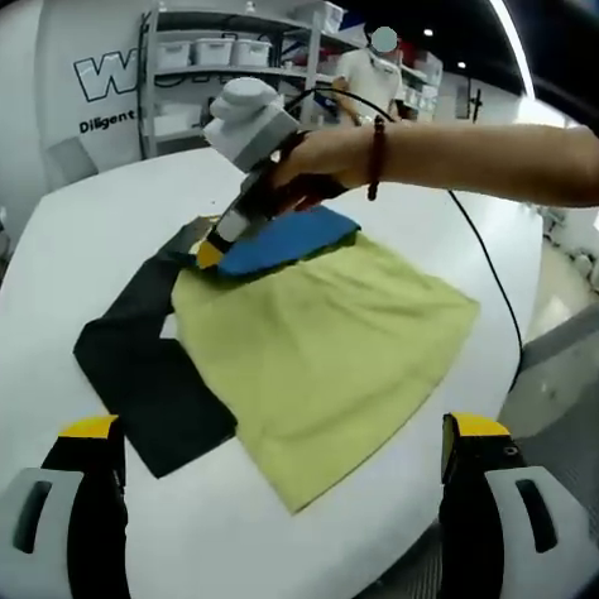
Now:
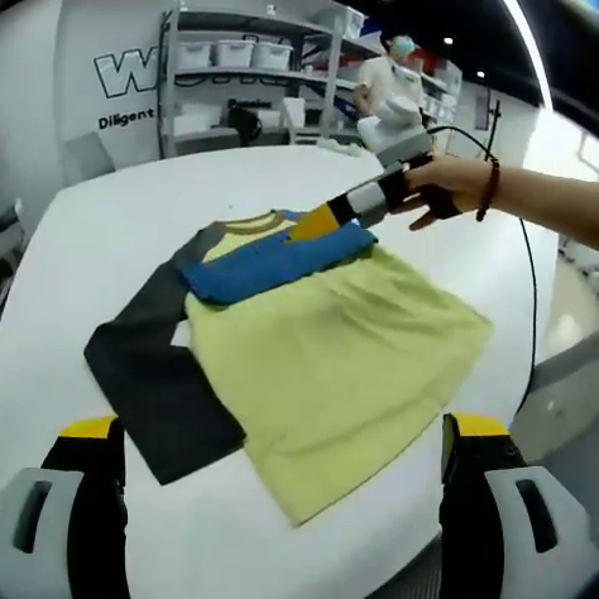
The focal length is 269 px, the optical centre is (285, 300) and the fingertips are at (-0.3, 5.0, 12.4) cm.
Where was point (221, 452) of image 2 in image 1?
[215, 441]
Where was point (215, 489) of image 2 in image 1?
[211, 479]
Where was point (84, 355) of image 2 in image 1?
[74, 354]
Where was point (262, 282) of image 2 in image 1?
[248, 271]
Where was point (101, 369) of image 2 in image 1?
[92, 368]
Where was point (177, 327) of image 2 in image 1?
[165, 321]
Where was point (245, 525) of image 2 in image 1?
[244, 514]
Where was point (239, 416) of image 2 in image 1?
[230, 404]
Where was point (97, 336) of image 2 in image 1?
[86, 334]
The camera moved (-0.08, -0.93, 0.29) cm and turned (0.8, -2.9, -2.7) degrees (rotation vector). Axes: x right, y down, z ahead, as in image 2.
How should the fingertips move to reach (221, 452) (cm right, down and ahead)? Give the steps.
Same point in image 1: (215, 441)
Lens distortion: too large to triangulate
Depth ≈ 18.9 cm
Right of the camera ≈ -5.2 cm
Down from the camera ≈ 12.4 cm
Offset = (right, down, depth) - fingertips = (-5.2, 12.4, 18.9) - (-0.3, 5.0, 12.4) = (-4.9, 7.4, 6.5) cm
Would the fingertips close on that exact spot? no
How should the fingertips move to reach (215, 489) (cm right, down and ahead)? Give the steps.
Same point in image 1: (211, 479)
Lens distortion: too large to triangulate
Depth ≈ 16.6 cm
Right of the camera ≈ -5.5 cm
Down from the camera ≈ 14.8 cm
Offset = (right, down, depth) - fingertips = (-5.5, 14.8, 16.6) - (-0.3, 5.0, 12.4) = (-5.2, 9.8, 4.2) cm
Would the fingertips close on that exact spot? no
